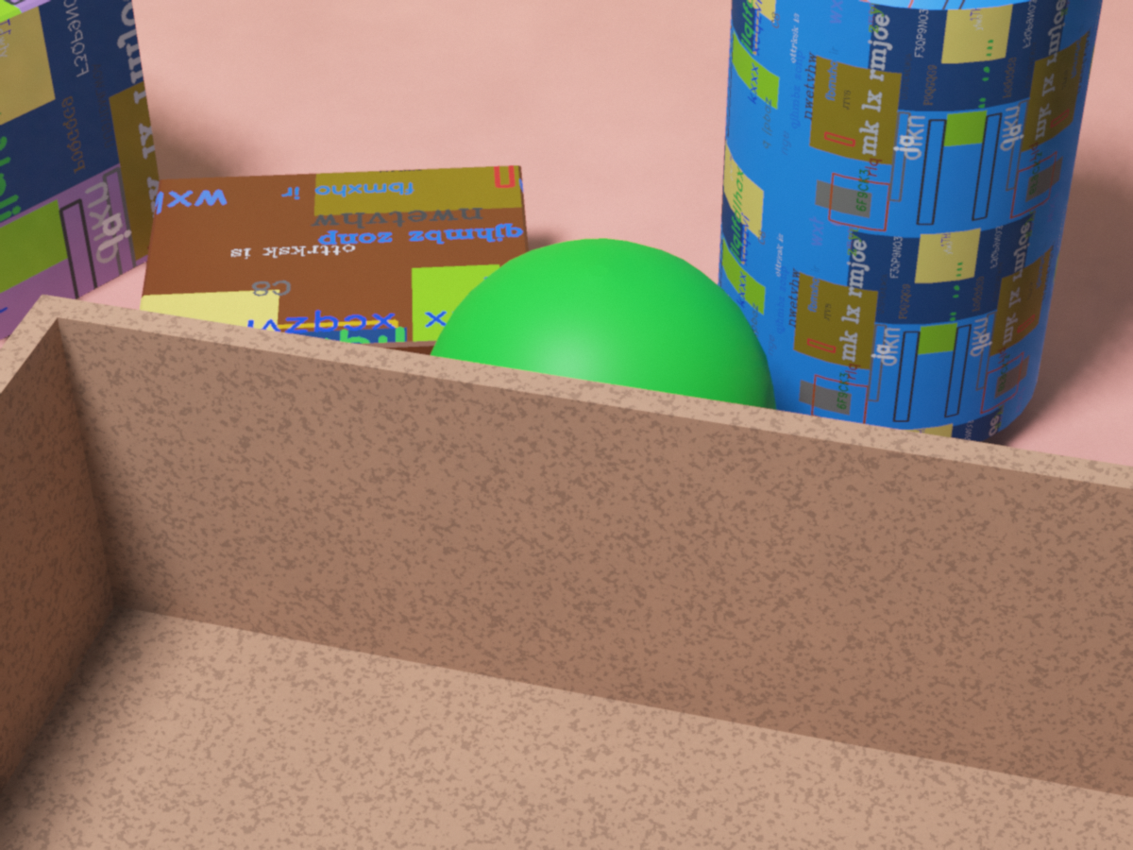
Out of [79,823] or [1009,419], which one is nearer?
[79,823]

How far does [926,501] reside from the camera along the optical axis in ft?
1.16

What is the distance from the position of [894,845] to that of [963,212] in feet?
0.41

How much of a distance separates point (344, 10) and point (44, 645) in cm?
28.1

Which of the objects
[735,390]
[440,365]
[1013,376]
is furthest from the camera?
[1013,376]

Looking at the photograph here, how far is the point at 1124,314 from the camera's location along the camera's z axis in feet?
1.66

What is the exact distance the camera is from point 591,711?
1.317ft

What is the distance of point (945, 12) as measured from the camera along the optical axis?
385 mm

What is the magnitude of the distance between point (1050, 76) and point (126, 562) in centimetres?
20.2

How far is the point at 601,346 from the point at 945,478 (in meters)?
0.07

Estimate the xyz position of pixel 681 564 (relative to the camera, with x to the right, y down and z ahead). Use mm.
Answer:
(20, 25, 377)

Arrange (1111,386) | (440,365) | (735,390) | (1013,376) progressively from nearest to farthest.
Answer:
(440,365), (735,390), (1013,376), (1111,386)

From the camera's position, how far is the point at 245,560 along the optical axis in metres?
0.41

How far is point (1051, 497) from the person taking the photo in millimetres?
346

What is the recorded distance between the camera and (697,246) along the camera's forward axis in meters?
0.53

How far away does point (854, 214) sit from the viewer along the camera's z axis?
41.6 centimetres

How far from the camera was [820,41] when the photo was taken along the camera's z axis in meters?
0.40

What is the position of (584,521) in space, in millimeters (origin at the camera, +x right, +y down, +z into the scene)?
(3, 17, 377)

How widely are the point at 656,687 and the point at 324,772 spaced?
64 millimetres

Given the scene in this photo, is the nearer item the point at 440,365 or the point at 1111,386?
the point at 440,365

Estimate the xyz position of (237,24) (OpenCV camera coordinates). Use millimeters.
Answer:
(-96, -117, 616)

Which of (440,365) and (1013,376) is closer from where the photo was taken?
(440,365)

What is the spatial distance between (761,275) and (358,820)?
5.58 inches
